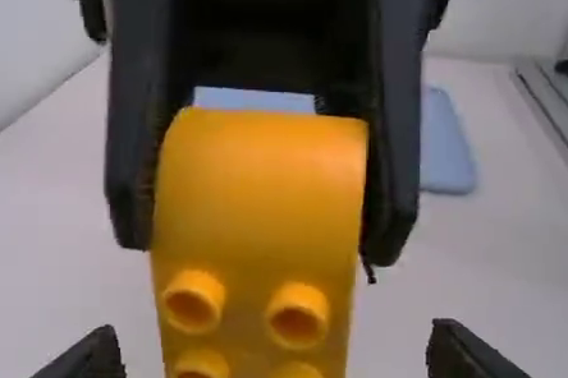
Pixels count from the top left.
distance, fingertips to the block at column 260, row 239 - 35 mm
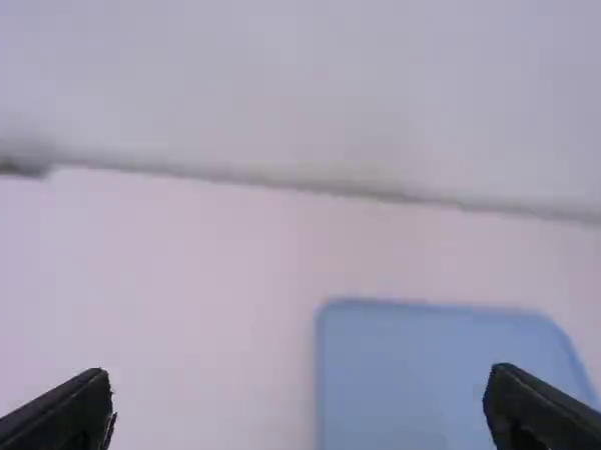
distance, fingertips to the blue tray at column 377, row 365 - 290 mm
